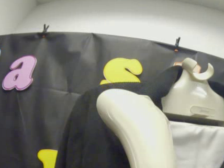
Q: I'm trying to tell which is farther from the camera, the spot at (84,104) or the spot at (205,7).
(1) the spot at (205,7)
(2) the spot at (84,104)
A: 1
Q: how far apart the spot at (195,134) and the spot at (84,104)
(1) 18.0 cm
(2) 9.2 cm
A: 1
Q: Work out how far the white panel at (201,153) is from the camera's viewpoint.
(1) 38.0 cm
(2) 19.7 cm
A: 2
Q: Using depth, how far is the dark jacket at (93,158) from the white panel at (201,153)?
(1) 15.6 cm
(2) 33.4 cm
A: 1
